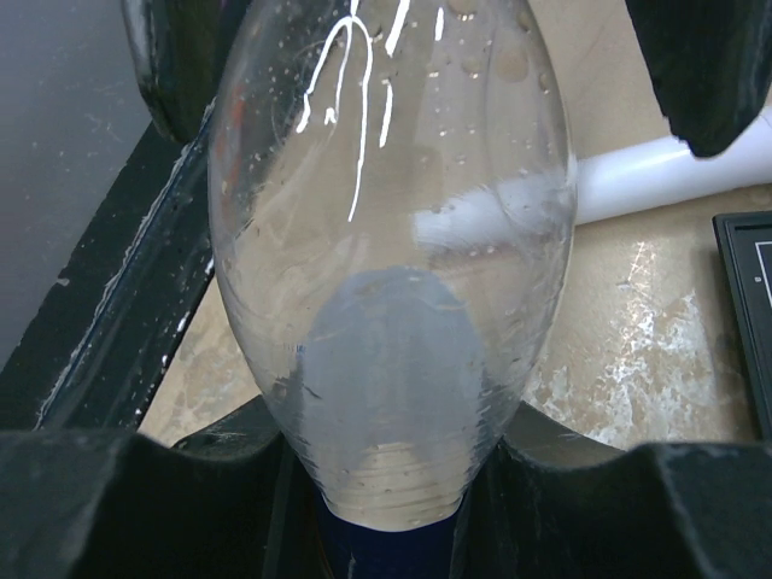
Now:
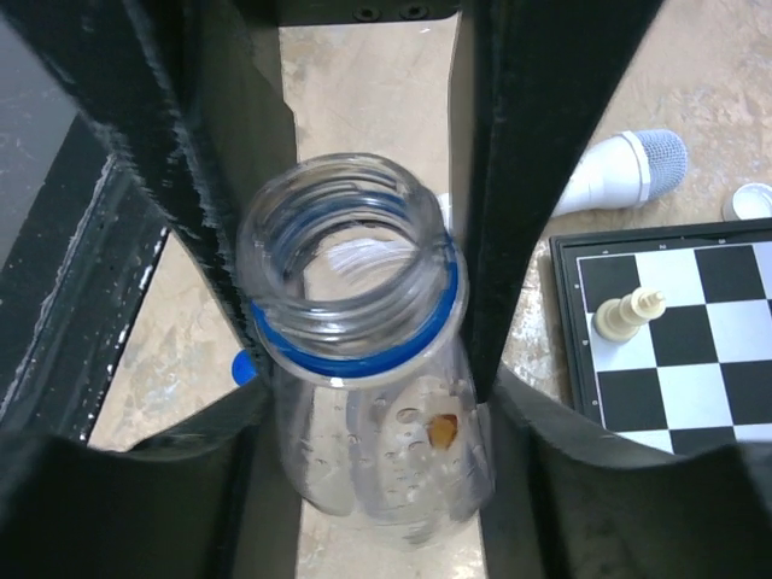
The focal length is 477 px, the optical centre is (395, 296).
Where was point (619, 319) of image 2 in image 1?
out of view
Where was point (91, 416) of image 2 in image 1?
[138, 412]
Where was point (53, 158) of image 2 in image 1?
[138, 140]
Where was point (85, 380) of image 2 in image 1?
[137, 371]
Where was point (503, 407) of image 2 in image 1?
on the gripper
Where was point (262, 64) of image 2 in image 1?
out of view
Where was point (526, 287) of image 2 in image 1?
[675, 283]
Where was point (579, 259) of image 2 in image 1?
[759, 245]
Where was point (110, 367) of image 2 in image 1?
[165, 358]
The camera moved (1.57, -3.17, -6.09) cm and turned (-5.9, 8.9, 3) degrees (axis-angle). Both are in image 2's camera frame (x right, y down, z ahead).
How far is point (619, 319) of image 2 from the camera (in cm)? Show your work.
Match in image 1: out of view, so can't triangulate
Estimated depth ≈ 26.3 cm
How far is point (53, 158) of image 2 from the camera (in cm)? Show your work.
Match in image 1: (138, 140)
Lens distortion: small
Without the rotation = (138, 140) rotated by (5.9, -8.9, -3) degrees = (8, 81)
Disparity in y = 81 - 158 = -77 px
Pixels from centre = 81 - 296 = -215 px
Depth = (focal length · move down - pixels from centre · move ahead) / disparity = (477 · (-3.17) - (-215) · (-6.09)) / (-77) = (-1512.09 - 1309.35) / (-77) = -2821.44 / (-77) = 36.6 cm
